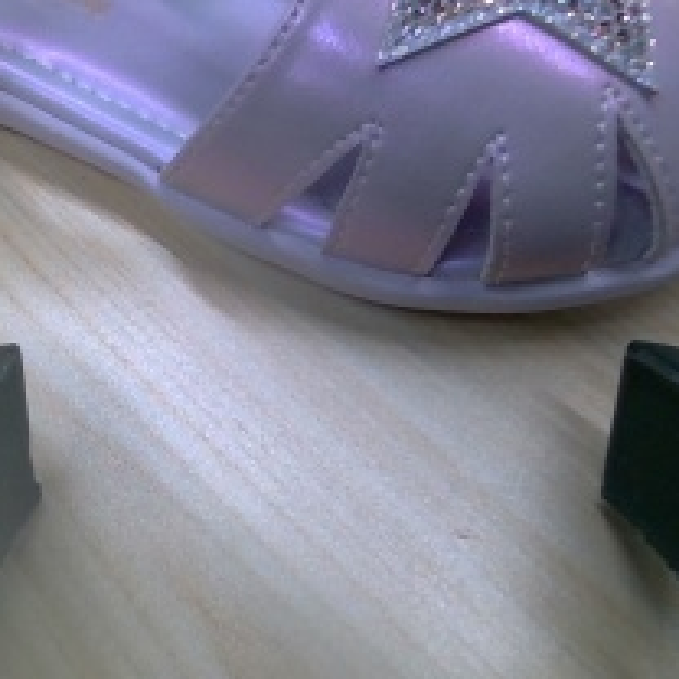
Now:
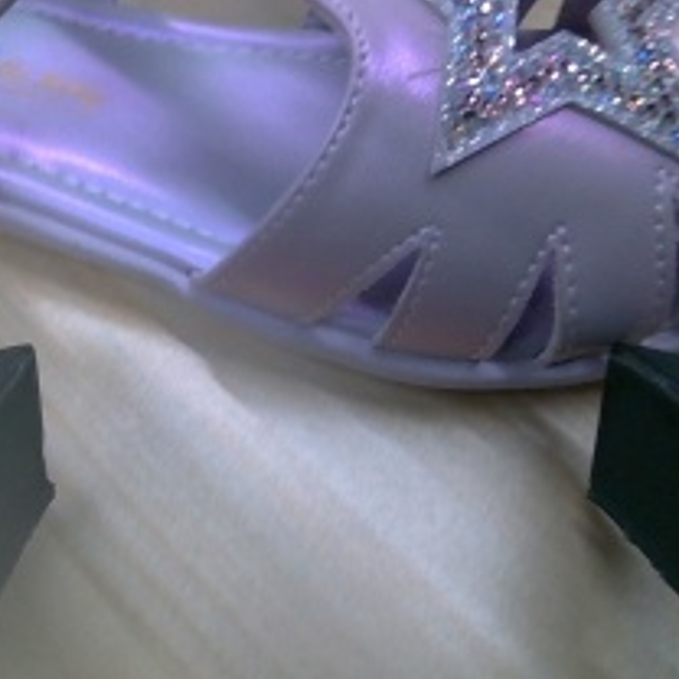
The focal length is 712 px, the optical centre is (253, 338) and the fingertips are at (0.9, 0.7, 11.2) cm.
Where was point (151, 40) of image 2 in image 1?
out of view
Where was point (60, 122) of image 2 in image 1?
[65, 25]
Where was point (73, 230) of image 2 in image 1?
[59, 120]
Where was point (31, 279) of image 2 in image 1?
[26, 173]
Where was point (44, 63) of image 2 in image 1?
out of view
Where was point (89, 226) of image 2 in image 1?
[73, 118]
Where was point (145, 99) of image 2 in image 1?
[146, 9]
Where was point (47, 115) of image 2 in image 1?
[54, 19]
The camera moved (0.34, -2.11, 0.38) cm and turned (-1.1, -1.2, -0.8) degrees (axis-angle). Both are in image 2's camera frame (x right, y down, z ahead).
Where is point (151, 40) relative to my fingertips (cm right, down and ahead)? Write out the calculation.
In image 1: out of view, so can't triangulate
Estimated depth ≈ 11.8 cm
Right of the camera = (x - centre x) × depth / focal length = (151 - 253) × 11.8 / 712 = -1.7 cm
Down from the camera = (y - centre y) × depth / focal length = (40 - 338) × 11.8 / 712 = -4.9 cm
From the fingertips = (right, down, depth) - fingertips = (-1.7, -4.9, 11.8) - (0.9, 0.7, 11.2) = (-2.6, -5.6, 0.6) cm
Between the fingers? no
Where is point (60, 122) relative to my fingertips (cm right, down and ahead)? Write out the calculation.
In image 1: (65, 25)
Lens distortion: small
With the camera's turn undone = (65, 25) rotated by (1.1, 1.2, 0.8) degrees = (84, 8)
Disparity in y = 8 - 122 = -114 px
Pixels from centre = 8 - 338 = -330 px
Depth = (focal length × move down - pixels from centre × move ahead) / disparity = (712 × (-2.11) - (-330) × 0.38) / (-114) = (-1502.32 - (-125.4)) / (-114) = -1376.92 / (-114) = 12.1 cm
Right of the camera = (x - centre x) × depth / focal length = (60 - 253) × 12.1 / 712 = -3.3 cm
Down from the camera = (y - centre y) × depth / focal length = (122 - 338) × 12.1 / 712 = -3.7 cm
From the fingertips = (right, down, depth) - fingertips = (-3.3, -3.7, 12.1) - (0.9, 0.7, 11.2) = (-4.2, -4.4, 0.9) cm
Between the fingers? no
